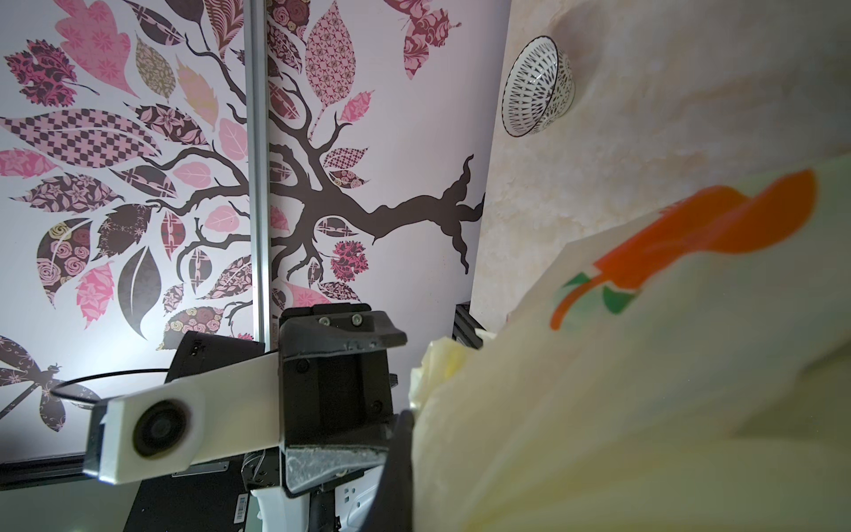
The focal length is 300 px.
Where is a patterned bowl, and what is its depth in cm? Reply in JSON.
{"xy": [530, 106], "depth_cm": 44.8}
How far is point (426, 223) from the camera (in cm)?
66.3
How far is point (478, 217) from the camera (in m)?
0.693
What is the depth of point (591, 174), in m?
0.369
